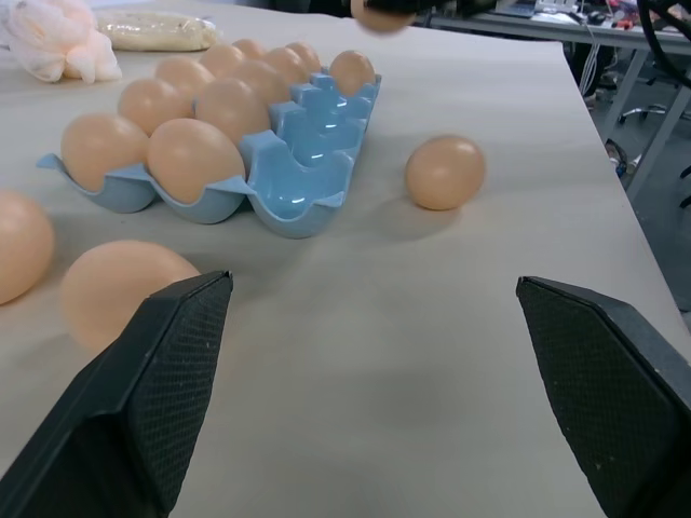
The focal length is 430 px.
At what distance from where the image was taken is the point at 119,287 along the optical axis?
0.427ft

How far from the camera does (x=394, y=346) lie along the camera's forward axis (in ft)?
0.498

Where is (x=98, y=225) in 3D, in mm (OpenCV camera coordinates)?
(-119, -17, 207)

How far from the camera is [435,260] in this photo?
200 millimetres

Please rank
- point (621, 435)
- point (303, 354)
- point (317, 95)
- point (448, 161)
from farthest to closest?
point (317, 95)
point (448, 161)
point (303, 354)
point (621, 435)

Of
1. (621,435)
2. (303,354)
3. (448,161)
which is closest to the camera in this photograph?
(621,435)

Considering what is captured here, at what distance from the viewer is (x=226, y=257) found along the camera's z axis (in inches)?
7.55

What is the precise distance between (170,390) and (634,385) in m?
0.072

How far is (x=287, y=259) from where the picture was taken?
0.194 metres

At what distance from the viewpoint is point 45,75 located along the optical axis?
36.0cm

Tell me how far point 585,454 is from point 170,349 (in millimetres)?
74

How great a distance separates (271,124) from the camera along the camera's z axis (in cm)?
24.5

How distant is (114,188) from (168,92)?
0.059 meters

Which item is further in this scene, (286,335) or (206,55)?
(206,55)

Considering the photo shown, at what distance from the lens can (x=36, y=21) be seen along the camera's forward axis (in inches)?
13.39

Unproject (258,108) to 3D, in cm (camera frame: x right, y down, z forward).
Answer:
(-4.4, -8.0, 22.4)

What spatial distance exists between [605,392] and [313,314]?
10.9 cm

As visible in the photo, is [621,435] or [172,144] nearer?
[621,435]

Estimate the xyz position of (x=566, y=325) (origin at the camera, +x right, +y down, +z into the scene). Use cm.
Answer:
(4.4, 1.3, 8.2)

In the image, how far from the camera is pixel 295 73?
0.300 meters

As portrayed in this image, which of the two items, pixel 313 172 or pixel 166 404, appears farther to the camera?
pixel 313 172

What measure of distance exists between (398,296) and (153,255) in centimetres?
9.4

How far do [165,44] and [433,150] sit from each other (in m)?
0.418
